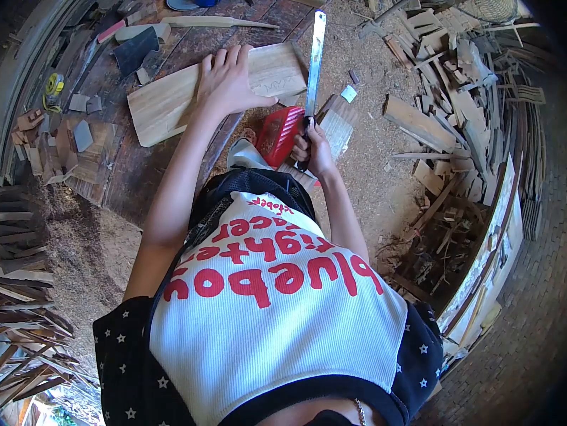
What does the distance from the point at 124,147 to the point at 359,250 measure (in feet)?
1.57

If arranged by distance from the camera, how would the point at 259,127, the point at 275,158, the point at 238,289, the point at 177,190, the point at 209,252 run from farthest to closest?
1. the point at 259,127
2. the point at 275,158
3. the point at 177,190
4. the point at 209,252
5. the point at 238,289

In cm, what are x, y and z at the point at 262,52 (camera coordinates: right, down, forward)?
(-3.0, -27.4, 29.6)

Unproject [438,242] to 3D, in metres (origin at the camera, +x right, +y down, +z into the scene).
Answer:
(1.408, 0.258, 1.587)

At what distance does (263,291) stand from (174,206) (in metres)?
0.18

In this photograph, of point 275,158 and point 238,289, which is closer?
point 238,289

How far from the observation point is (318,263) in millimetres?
198

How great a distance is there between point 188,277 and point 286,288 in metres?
0.08

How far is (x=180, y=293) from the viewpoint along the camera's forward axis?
0.15 metres

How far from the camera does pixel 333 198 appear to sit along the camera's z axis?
400 millimetres

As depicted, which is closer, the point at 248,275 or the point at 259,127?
the point at 248,275

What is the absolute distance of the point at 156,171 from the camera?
0.33m

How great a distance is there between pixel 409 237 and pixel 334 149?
1290mm

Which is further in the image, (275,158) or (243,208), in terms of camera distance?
(275,158)

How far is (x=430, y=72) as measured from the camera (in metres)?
1.28

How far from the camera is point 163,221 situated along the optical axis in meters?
0.26

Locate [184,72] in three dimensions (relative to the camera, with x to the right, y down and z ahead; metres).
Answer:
(-0.155, -0.230, 0.271)

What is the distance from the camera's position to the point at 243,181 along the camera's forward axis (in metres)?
0.37

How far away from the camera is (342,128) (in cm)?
72.8

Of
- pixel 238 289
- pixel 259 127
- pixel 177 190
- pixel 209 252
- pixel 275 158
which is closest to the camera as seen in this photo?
pixel 238 289

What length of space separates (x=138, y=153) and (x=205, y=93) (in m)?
0.17

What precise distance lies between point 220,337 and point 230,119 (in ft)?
1.09

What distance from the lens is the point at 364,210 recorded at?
4.777 feet
